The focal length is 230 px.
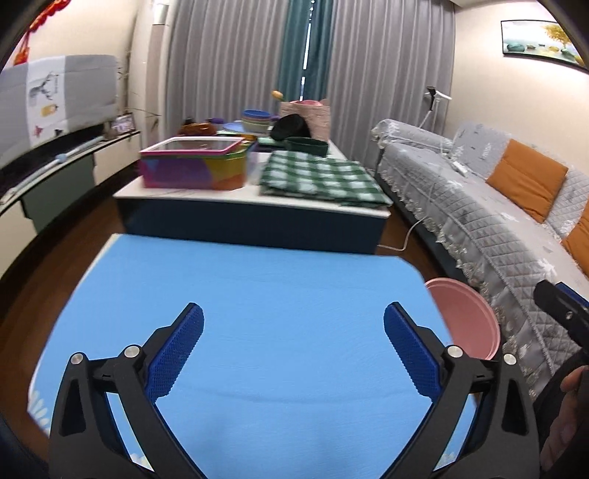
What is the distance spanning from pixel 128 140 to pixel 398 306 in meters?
1.833

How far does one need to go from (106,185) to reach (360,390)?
6.458 ft

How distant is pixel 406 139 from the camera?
1481 millimetres

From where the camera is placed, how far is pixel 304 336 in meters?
0.293

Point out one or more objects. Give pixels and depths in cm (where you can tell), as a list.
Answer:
- low coffee table (253, 206): 39.4 cm
- blue table (258, 295): 34.6 cm
- colourful box (195, 166): 38.4 cm
- green checked cloth (319, 179)

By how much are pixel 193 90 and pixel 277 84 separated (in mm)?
818

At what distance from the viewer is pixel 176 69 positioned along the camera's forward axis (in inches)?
59.01

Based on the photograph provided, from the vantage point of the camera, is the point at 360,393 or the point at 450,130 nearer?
the point at 360,393

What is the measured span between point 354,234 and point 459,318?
1.271 ft

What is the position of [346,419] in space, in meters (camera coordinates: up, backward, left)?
(-0.207, -0.197, -0.059)

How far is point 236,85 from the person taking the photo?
1.681m

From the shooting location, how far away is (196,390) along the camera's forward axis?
0.206 m

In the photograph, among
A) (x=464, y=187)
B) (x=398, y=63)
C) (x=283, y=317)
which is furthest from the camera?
(x=398, y=63)

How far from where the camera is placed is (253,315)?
31.3 cm

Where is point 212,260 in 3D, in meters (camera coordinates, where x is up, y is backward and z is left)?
(-0.037, -0.397, 0.152)

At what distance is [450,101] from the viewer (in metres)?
1.601

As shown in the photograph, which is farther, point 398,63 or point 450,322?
point 398,63

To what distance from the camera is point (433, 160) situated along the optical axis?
1144 millimetres
